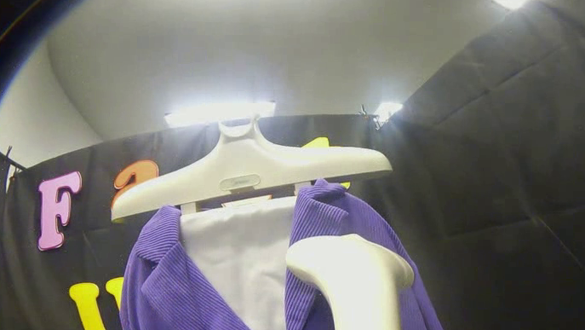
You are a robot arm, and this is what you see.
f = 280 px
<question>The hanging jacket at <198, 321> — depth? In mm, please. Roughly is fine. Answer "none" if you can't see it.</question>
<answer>216</answer>
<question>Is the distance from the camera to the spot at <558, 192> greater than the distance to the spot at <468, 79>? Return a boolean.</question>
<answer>False</answer>
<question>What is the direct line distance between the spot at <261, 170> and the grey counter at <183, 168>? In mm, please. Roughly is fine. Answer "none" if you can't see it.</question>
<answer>none</answer>
